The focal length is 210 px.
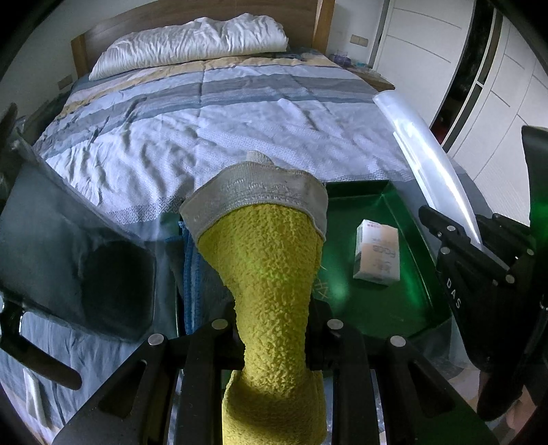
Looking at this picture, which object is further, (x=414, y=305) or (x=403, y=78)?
(x=403, y=78)

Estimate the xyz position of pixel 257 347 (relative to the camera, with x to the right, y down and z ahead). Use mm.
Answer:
(-7, 40, 65)

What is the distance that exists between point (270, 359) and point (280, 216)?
5.6 centimetres

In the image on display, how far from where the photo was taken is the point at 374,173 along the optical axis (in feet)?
1.092

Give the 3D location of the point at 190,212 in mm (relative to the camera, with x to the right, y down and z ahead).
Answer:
(-42, -10, 96)

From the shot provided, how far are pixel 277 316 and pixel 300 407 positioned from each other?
0.126ft

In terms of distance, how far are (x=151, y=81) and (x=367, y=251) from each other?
40.05 inches

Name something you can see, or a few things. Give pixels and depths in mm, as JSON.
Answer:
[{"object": "yellow towel", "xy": [271, 274], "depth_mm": 76}]

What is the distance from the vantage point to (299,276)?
0.079 metres

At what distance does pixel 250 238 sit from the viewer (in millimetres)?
82

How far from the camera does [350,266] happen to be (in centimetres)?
24.1

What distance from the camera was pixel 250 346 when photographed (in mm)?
67

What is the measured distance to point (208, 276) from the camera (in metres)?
0.166

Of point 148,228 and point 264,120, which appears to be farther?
point 264,120

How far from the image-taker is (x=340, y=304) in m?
0.216

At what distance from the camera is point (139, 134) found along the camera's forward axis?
0.363 metres

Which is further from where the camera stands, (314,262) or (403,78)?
(403,78)

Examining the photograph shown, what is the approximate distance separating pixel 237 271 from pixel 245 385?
0.148ft
